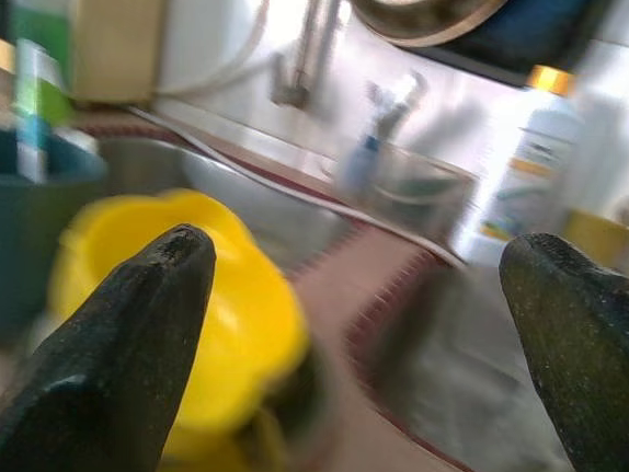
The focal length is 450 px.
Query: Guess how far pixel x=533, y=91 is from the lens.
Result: Looks like 465 mm.
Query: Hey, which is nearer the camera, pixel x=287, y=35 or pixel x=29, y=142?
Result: Pixel x=29, y=142 is closer.
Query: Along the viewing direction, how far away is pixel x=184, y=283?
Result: Depth: 80 mm.
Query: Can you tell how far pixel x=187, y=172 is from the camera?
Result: The camera is 684 mm from pixel x=187, y=172.
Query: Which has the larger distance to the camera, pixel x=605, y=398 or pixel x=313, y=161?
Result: My answer is pixel x=313, y=161.
